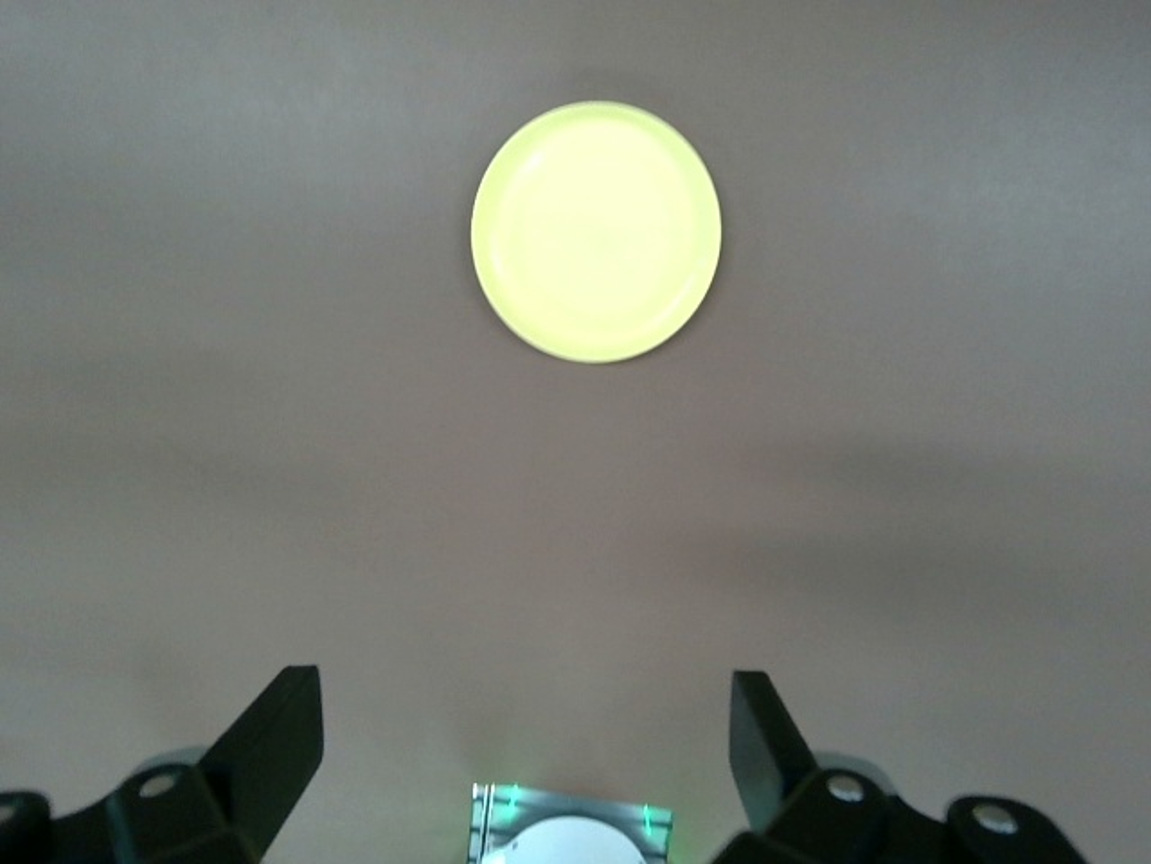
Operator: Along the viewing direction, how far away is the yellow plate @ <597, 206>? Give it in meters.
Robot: I'd estimate 0.517 meters.
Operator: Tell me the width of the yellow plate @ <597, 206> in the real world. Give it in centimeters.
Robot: My estimate is 18.3 centimeters.
